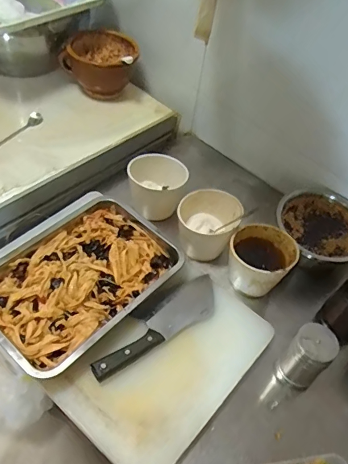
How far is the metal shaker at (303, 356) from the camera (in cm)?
66.6
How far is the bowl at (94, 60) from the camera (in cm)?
100.7
